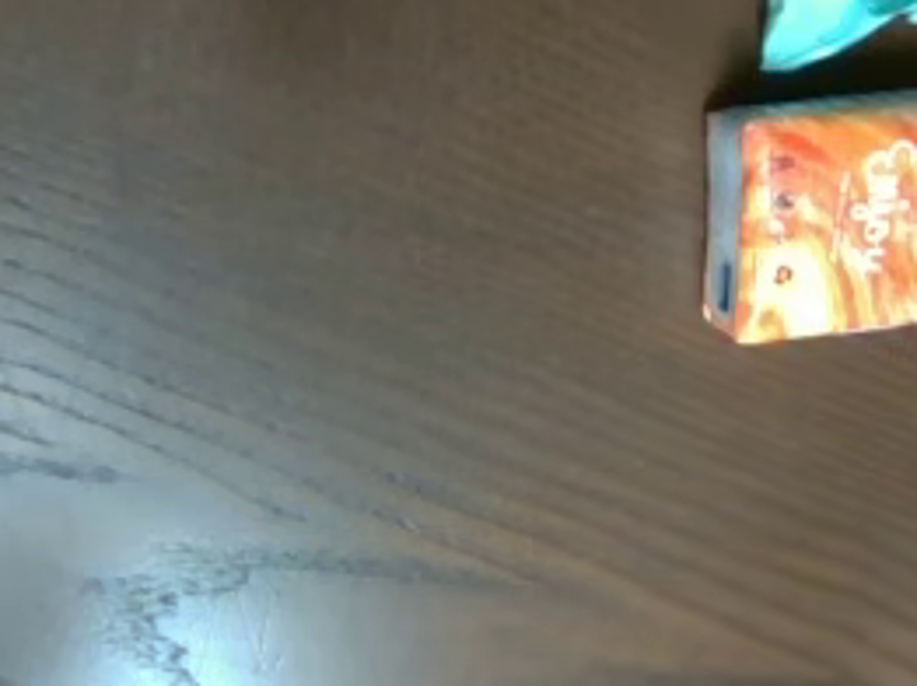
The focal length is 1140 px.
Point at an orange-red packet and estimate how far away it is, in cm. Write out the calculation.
Position in the image: (866, 187)
Opposite edges: (862, 100), (884, 327)
Size in pixels = sqrt((884 - 862)^2 + (327 - 100)^2) = 228 px
Physical size ≈ 5.4 cm
Depth = focal length * physical size / size in pixels = 1140 * 5.4 / 228 = 27.0 cm
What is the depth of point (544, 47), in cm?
26.4
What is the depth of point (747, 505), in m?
0.309
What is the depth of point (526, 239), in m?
0.278
